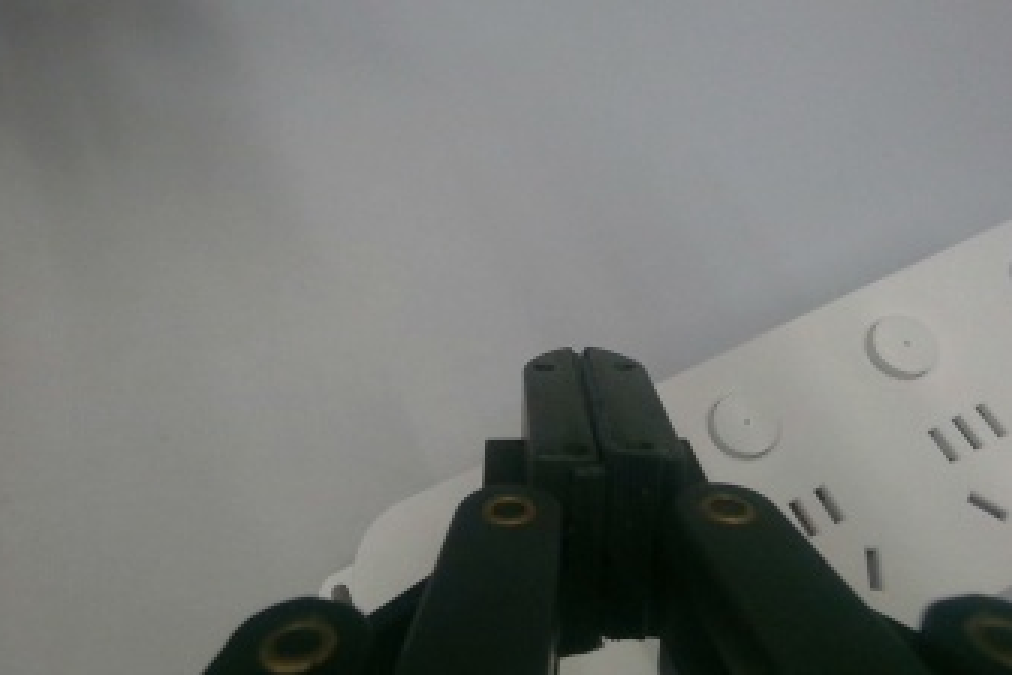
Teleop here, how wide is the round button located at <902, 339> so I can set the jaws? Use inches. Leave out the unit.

0.6

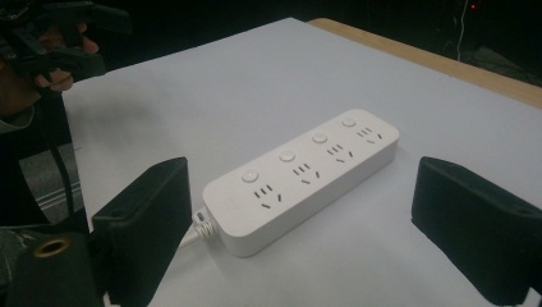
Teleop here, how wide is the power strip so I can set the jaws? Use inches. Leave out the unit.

2.8

